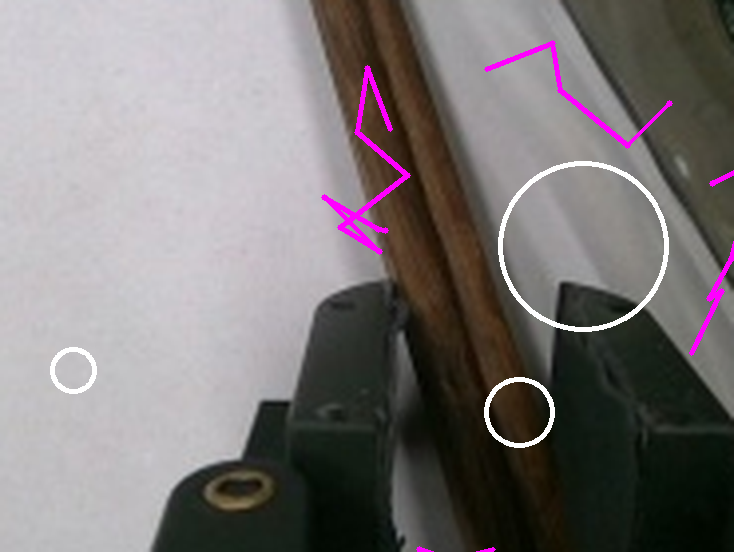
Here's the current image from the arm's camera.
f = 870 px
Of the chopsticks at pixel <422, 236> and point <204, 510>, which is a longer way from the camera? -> The chopsticks at pixel <422, 236>
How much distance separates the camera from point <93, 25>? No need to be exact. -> 0.13 metres
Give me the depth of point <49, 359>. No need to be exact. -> 0.11 metres
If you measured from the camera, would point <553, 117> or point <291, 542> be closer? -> Point <291, 542>
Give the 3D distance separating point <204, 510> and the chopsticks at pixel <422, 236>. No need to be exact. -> 0.04 metres
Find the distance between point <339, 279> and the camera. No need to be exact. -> 0.11 metres
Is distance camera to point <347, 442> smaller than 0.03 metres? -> No
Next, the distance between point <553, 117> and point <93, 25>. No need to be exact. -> 0.07 metres
